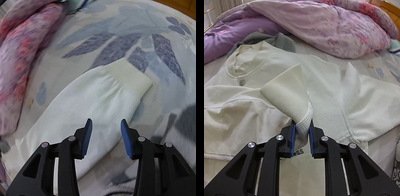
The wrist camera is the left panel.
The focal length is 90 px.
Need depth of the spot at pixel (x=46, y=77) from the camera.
0.25 metres
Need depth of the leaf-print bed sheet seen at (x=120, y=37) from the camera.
0.23 metres
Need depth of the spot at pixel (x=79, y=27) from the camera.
0.28 metres
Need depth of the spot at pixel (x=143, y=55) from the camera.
0.20 metres
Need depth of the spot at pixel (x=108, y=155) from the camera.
0.16 metres
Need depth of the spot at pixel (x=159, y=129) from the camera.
0.15 metres
